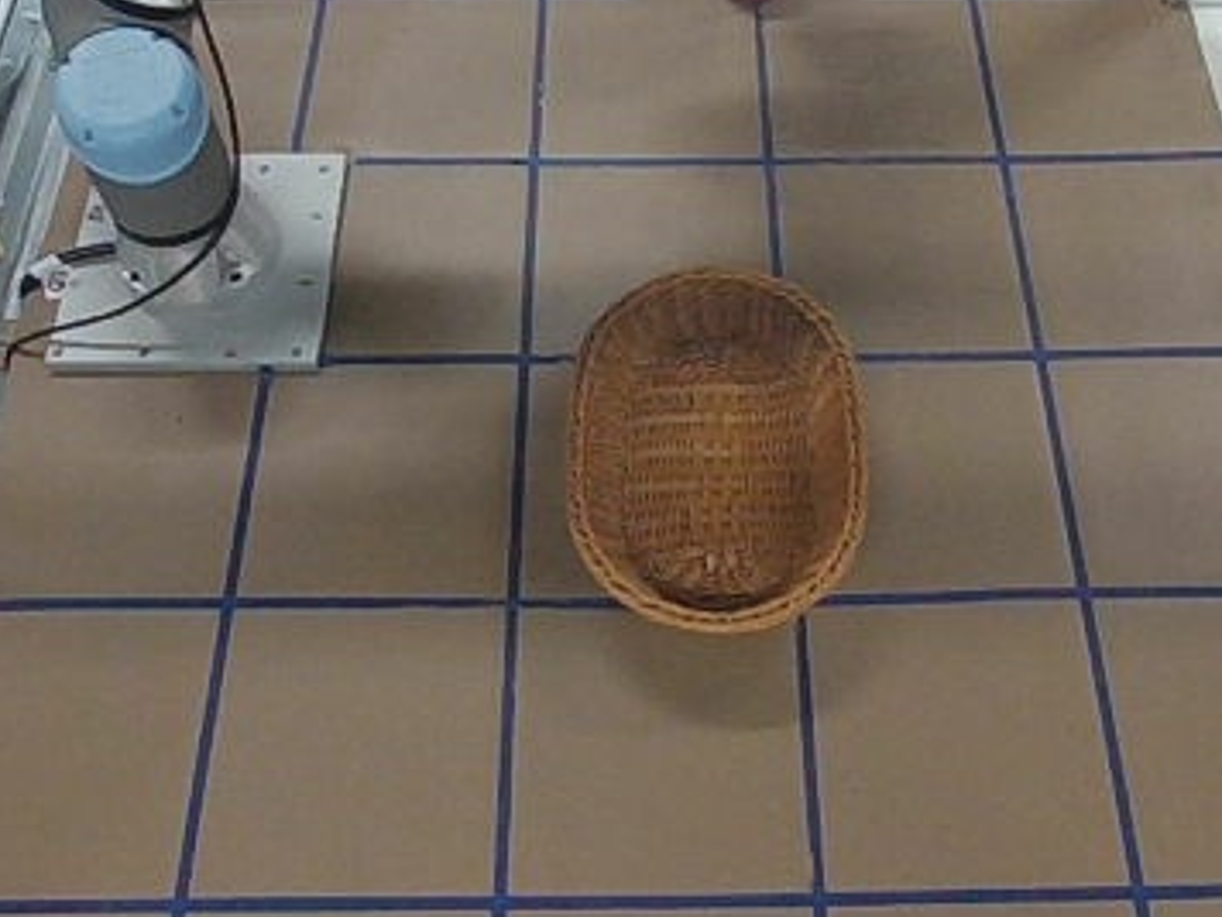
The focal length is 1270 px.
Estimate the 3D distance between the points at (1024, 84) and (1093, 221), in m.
0.19
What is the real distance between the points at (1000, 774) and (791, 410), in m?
0.35
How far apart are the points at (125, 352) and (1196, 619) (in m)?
0.97
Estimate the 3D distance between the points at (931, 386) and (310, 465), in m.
0.57
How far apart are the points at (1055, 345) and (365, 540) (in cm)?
65.4
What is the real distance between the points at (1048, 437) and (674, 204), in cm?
42.7
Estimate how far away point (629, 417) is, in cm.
112.7
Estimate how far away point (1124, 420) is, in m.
1.14
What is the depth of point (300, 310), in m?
1.19
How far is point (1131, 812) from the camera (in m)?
0.97
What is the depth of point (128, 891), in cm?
94.9
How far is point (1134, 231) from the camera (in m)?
1.25
